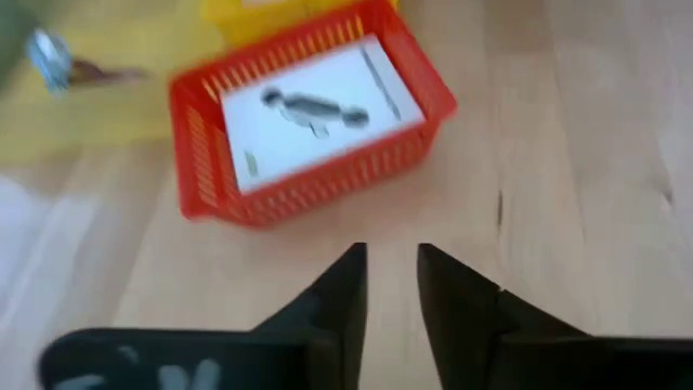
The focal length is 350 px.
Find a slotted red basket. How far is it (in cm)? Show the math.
Position in the image: (212, 198)
Endpoints: (177, 168), (431, 65)
Span in pixels = sqrt((431 - 177)**2 + (168 - 65)**2) = 274 px
Physical span ~ 15.4 cm
Distance from the camera = focal length * physical span / span in pixels = 350 * 15.4 / 274 = 19.7 cm
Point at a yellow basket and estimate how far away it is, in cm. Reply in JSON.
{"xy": [246, 22], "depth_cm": 25.2}
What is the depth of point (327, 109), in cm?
22.5
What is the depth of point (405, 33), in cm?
20.6
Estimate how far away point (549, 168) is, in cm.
21.4
